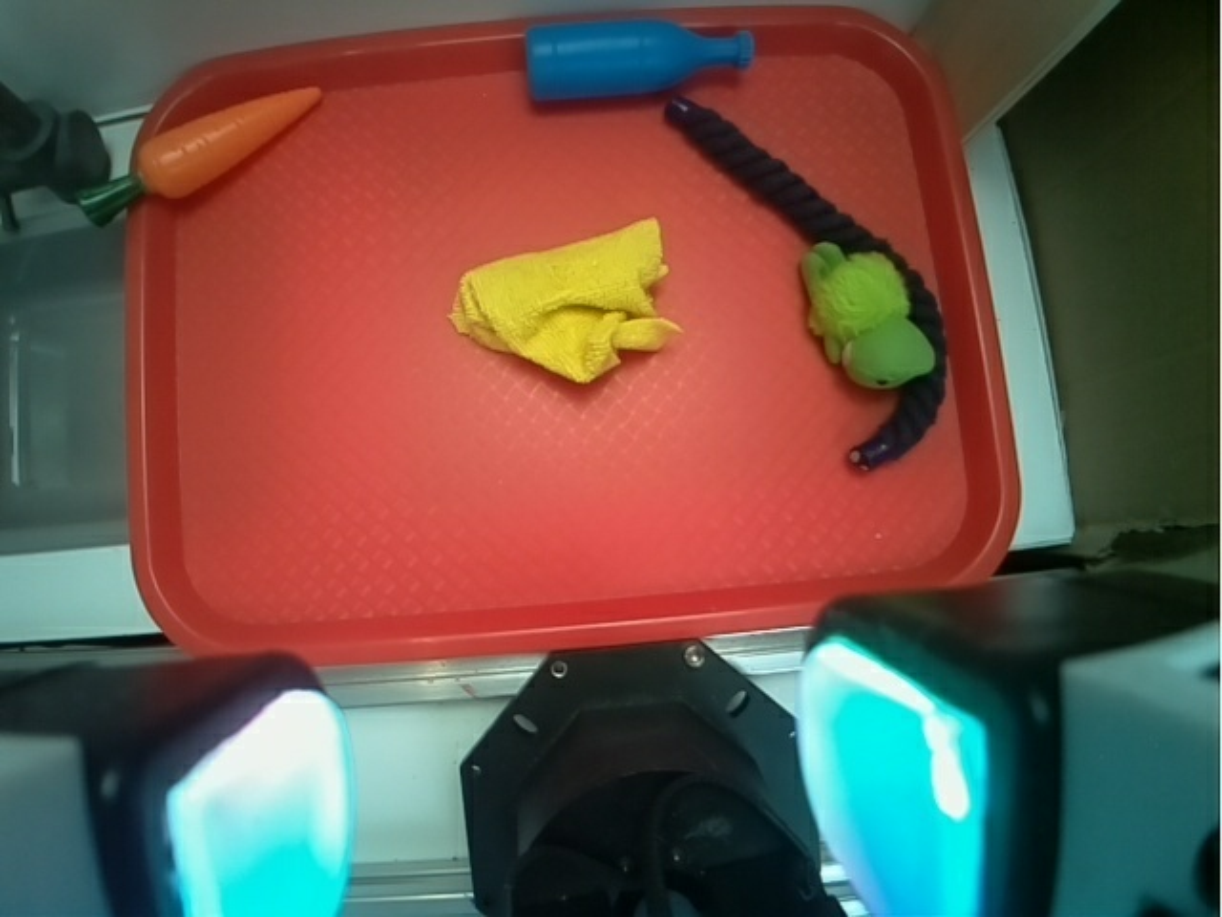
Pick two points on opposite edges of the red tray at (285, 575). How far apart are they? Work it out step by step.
Actual size ≈ 40.7 cm
Edge pixels: (126, 366), (989, 301)
Size in the image = √((989 − 126)² + (366 − 301)²) = 865 px
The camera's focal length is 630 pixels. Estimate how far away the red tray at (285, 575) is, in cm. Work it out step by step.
Distance from the camera = focal length × actual size ÷ size in the image = 630 × 40.7 ÷ 865 = 29.6 cm
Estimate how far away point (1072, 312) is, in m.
0.30
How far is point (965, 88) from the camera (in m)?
0.29
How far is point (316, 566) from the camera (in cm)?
29.0
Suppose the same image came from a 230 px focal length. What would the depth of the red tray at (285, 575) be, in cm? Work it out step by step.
Distance from the camera = focal length × actual size ÷ size in the image = 230 × 40.7 ÷ 865 = 10.8 cm
